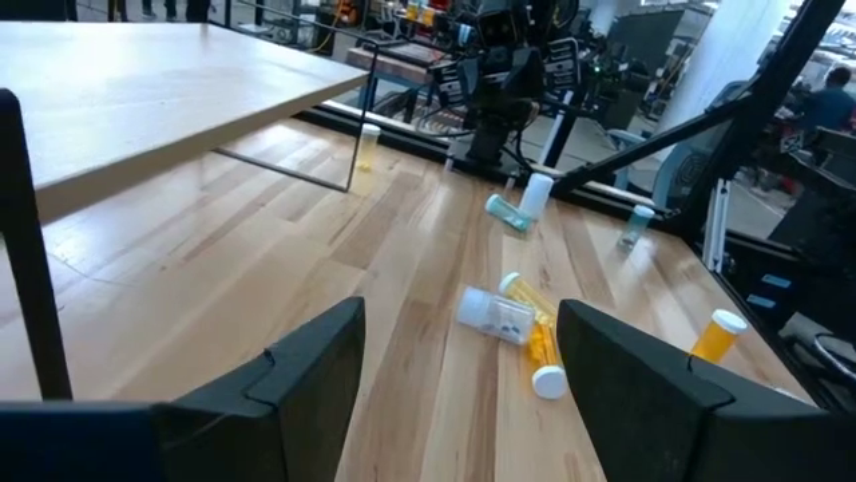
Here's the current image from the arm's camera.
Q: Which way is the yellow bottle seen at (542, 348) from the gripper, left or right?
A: Right.
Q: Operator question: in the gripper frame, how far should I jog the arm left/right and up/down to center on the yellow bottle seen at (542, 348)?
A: 8.1 centimeters to the right, then 14.7 centimeters down.
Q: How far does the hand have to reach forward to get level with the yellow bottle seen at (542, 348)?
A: 21.0 centimeters.
